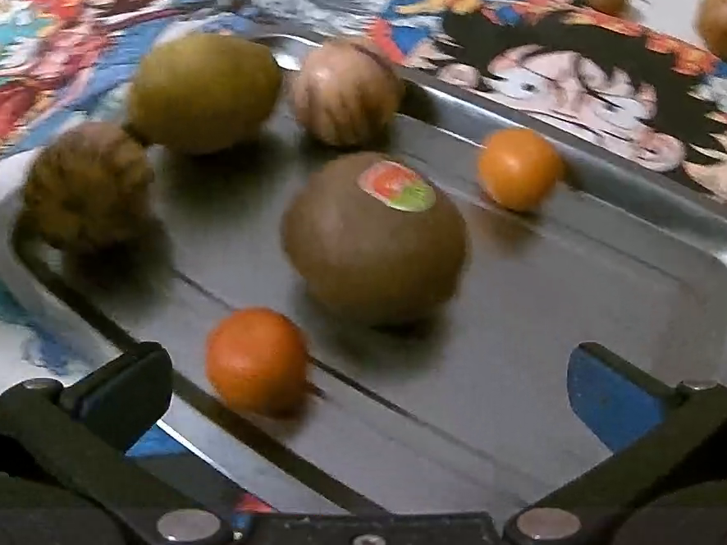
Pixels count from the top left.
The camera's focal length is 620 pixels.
From the camera's viewpoint, on which side of the small orange fruit @ 519,166 is the brown fruit @ 373,240 not located: right or left? Return JSON.
Answer: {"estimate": "right"}
Pushing the brown fruit @ 373,240 away from the small orange fruit @ 519,166: left or right, camera view? Return JSON.
Answer: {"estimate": "left"}
